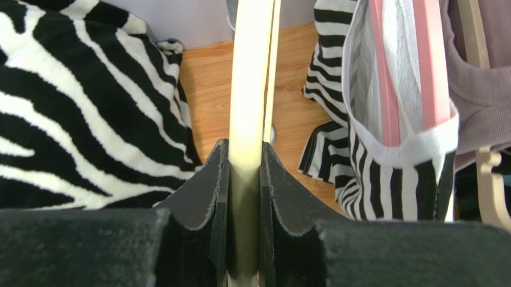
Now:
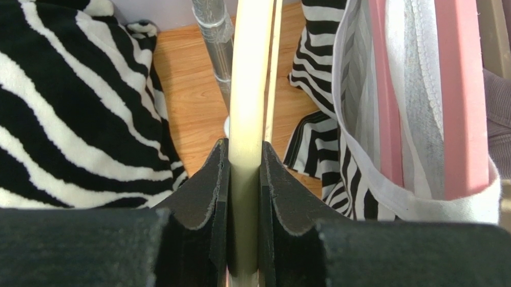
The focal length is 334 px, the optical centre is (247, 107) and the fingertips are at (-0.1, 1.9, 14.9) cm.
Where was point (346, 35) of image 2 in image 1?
[353, 45]
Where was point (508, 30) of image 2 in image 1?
[485, 32]
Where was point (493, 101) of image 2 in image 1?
[472, 86]
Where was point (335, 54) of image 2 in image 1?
[343, 62]
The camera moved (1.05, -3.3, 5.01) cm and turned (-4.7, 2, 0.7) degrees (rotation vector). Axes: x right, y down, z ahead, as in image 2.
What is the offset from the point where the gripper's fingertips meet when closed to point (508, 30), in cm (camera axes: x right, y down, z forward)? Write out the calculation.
Same point in image 1: (485, 32)
Lens distortion: small
Without the rotation = (485, 32) rotated by (4.7, -2, -0.7) degrees = (472, 2)
Disparity in x = 472 - 508 = -36 px
Pixels from centre = 472 - 247 = 225 px
Depth = (focal length · move right - pixels from centre · move ahead) / disparity = (334 · 1.05 - 225 · 5.01) / (-36) = (350.7 - 1127.25) / (-36) = -776.55 / (-36) = 21.6 cm
Right of the camera ≈ 17.1 cm
Down from the camera ≈ -5.0 cm
From the fingertips = (right, down, depth) - fingertips = (17.1, -5.0, 21.6) - (-0.1, 1.9, 14.9) = (17.2, -6.9, 6.7) cm
Would the fingertips close on that exact spot? no
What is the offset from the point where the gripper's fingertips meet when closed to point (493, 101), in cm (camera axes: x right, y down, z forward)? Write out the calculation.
Same point in image 1: (472, 86)
Lens distortion: small
Without the rotation = (472, 86) rotated by (4.7, -2, -0.7) degrees = (457, 56)
Disparity in y = 56 - 101 = -45 px
Pixels from centre = 56 - 107 = -51 px
Depth = (focal length · move down - pixels from centre · move ahead) / disparity = (334 · (-3.3) - (-51) · 5.01) / (-45) = (-1102.2 - (-255.51)) / (-45) = -846.69 / (-45) = 18.8 cm
Right of the camera ≈ 14.0 cm
Down from the camera ≈ -0.3 cm
From the fingertips = (right, down, depth) - fingertips = (14.0, -0.3, 18.8) - (-0.1, 1.9, 14.9) = (14.1, -2.2, 3.9) cm
Would the fingertips close on that exact spot? no
